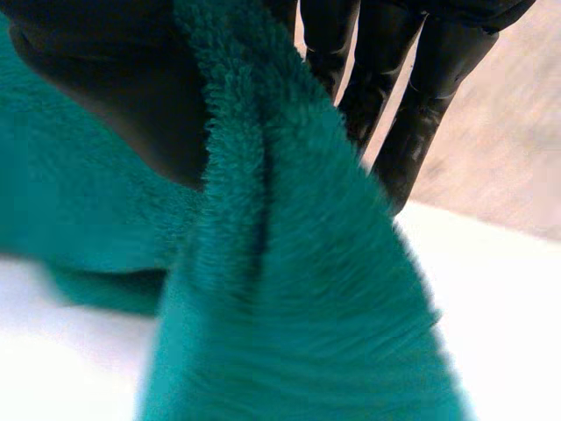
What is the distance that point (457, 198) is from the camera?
23.80 inches

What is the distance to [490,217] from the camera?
0.583 meters

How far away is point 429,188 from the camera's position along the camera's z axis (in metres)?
0.619

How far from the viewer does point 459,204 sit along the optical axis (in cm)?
60.6

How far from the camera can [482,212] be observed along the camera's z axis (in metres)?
0.587

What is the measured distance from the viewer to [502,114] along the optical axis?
0.530m

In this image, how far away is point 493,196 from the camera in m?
0.568

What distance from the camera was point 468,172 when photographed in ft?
1.899

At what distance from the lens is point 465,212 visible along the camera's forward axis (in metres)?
0.605
